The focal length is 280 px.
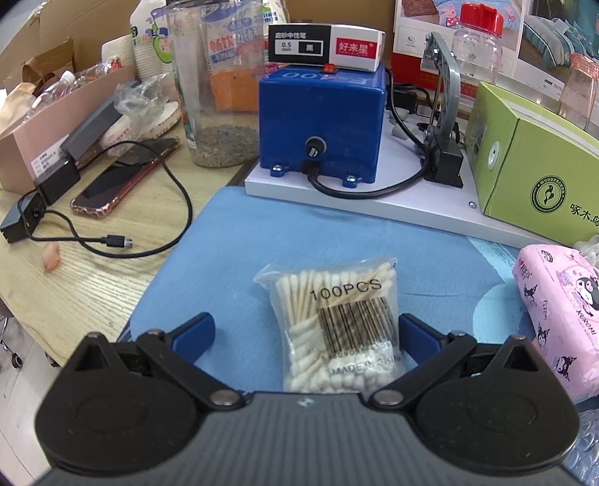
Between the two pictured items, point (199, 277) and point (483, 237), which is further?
point (483, 237)

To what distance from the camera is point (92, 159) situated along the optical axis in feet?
0.999

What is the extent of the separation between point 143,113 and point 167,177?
0.111 metres

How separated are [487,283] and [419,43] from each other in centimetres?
35.5

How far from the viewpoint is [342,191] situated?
0.198 meters

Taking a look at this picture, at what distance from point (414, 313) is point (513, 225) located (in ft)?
0.425

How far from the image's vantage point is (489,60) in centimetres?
21.8

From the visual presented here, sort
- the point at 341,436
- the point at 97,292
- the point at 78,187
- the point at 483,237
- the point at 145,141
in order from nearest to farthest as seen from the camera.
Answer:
1. the point at 341,436
2. the point at 97,292
3. the point at 483,237
4. the point at 78,187
5. the point at 145,141

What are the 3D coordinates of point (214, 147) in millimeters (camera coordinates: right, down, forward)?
(-96, -103, 262)

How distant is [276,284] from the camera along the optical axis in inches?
5.32

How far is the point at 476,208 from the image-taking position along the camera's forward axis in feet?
0.664

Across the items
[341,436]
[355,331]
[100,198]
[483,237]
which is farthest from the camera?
[100,198]

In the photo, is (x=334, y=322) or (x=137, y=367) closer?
(x=137, y=367)

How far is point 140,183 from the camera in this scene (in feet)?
0.860

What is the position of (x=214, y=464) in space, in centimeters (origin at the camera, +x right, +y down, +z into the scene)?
(-1.7, 4.0, 3.8)

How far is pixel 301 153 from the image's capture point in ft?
0.701

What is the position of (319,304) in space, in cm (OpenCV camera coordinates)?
(0.5, 2.6, 12.7)

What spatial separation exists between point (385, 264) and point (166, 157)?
0.293 meters

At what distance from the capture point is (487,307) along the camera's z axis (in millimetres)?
155

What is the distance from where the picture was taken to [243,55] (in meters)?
0.208

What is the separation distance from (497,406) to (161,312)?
0.170m

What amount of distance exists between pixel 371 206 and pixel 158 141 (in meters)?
0.290

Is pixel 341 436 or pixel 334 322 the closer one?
pixel 341 436
